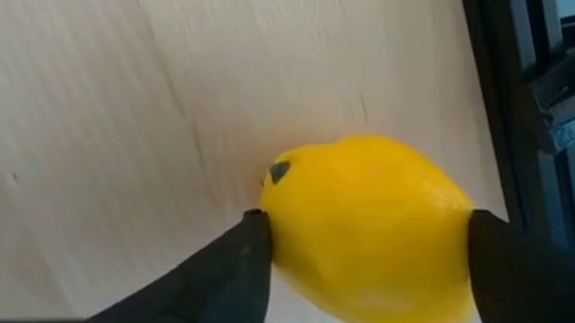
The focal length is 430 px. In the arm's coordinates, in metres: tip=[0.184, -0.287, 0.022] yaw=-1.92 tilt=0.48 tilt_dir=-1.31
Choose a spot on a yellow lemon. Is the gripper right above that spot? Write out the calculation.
Yellow lemon: at (372, 252)
Where the gripper would land: (357, 242)
Gap right in the image ≈ -0.001 m
Gap up in the image ≈ 0.001 m
Image right, in the arm's axes = (cos(yaw), sin(yaw)) = (cos(-1.92), sin(-1.92)) = (-0.342, -0.940)
Image up, in the arm's axes = (-sin(yaw), cos(yaw)) = (0.940, -0.342)
Move = gap right · image right + gap up · image up = -0.001 · (-0.342, -0.940) + 0.001 · (0.940, -0.342) = (0.001, 0.001) m
Goal = tip + move = (0.184, -0.287) + (0.001, 0.001) = (0.185, -0.286) m
Distance to move = √(0.001² + 0.001²) = 0.001 m
Lined up (within 0.02 m)? 0.001 < 0.02, so yes
